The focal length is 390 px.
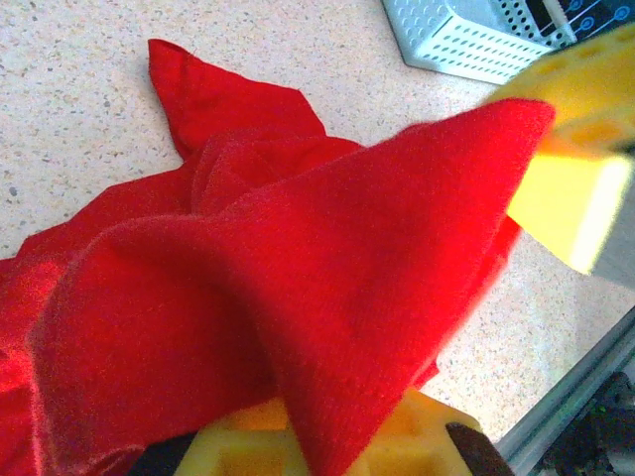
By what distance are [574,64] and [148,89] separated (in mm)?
270

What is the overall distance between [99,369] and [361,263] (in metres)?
0.06

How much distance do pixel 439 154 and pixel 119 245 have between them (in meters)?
0.07

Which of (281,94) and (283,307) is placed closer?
(283,307)

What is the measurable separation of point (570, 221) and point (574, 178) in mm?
12

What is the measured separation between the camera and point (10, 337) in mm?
180

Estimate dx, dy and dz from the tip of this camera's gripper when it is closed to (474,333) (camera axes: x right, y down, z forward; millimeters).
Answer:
(149, 58, 274)

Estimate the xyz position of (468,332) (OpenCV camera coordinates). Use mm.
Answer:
(143, 90, 364)

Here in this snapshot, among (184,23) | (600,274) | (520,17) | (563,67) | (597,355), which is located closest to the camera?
(600,274)

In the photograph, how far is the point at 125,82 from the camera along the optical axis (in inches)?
10.95

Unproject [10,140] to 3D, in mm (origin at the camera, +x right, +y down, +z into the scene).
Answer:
(-184, -58, 229)

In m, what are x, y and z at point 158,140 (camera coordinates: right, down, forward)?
(-0.114, -0.070, 0.276)

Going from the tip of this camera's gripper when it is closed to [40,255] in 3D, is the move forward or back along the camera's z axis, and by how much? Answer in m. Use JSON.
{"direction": "forward", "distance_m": 0.106}

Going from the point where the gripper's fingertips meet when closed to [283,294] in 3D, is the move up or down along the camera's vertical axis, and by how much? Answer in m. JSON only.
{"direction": "up", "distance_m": 0.024}

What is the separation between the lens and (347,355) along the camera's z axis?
61 mm

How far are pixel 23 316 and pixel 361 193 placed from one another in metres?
0.19

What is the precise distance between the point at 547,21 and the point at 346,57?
1.221 feet

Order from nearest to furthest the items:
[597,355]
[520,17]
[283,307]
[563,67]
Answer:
1. [283,307]
2. [563,67]
3. [597,355]
4. [520,17]

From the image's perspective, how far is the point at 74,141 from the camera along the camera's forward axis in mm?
247

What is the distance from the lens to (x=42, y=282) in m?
0.19

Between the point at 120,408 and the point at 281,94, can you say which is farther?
the point at 281,94

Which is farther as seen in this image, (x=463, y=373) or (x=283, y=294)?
(x=463, y=373)

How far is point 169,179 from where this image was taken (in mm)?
254

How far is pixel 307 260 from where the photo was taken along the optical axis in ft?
0.23

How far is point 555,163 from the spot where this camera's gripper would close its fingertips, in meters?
0.08

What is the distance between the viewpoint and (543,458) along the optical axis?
0.36 metres

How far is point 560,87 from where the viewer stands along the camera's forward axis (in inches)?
4.56
